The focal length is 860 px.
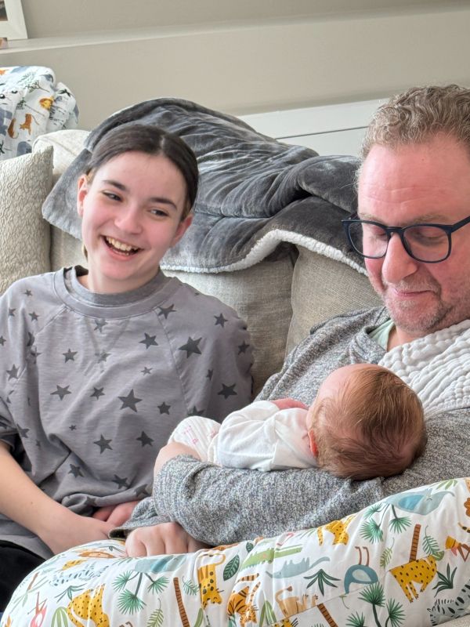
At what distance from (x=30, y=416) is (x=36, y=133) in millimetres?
1690

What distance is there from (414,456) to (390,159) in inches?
17.9

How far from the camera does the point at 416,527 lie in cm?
90

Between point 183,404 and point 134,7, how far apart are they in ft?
9.51

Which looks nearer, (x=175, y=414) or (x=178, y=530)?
(x=178, y=530)

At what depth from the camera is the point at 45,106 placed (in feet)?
10.4

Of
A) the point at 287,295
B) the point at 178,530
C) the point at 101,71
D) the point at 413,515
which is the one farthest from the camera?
the point at 101,71

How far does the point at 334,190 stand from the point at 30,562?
0.92 meters

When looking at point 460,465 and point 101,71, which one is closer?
point 460,465

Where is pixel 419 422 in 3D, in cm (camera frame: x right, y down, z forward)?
(23, 14, 108)

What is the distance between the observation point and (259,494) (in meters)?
1.10

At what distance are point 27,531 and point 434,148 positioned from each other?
1.00 meters

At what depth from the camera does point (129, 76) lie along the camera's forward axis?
3.84 m

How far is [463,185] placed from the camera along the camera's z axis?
1.23 metres

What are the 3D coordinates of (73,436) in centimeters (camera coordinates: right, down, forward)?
(-31, 23, 162)

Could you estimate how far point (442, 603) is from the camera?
89 cm

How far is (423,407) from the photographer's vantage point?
1.20 meters

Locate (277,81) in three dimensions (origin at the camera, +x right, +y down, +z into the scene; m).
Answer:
(0.20, -1.09, 4.06)

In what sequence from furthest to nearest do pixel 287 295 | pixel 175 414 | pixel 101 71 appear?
pixel 101 71 > pixel 287 295 > pixel 175 414

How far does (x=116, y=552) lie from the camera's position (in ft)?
4.01

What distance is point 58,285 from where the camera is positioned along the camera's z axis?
1779 mm

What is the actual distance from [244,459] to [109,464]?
0.50m

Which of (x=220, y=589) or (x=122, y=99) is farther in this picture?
(x=122, y=99)
